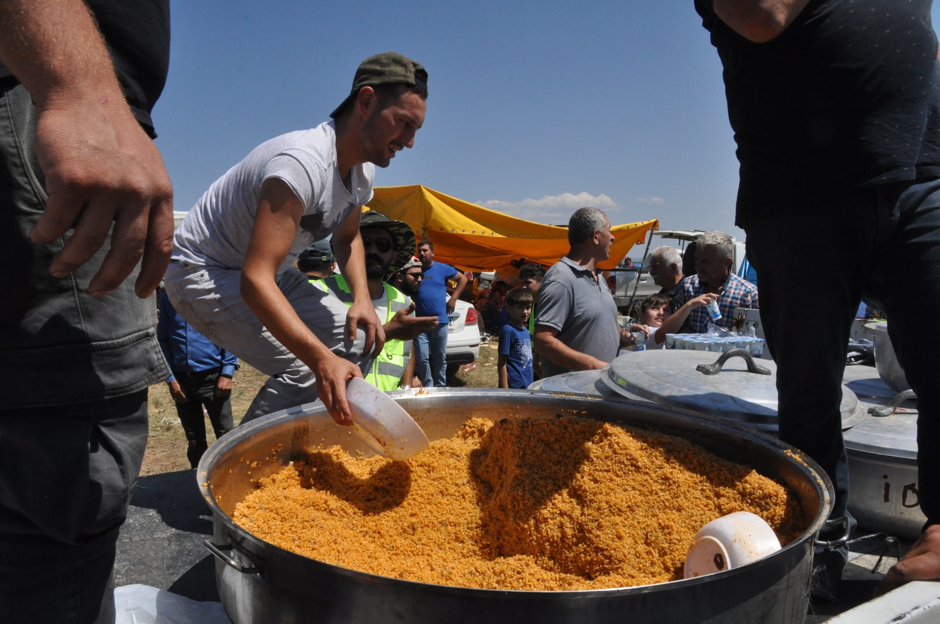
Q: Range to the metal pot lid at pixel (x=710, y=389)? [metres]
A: 1.81 m
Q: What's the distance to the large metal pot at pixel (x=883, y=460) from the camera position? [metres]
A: 1.70 m
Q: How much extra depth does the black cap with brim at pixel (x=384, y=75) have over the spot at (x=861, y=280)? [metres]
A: 0.35 m
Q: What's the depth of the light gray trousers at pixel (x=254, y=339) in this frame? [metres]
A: 1.87 m
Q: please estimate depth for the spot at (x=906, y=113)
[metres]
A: 1.42 m
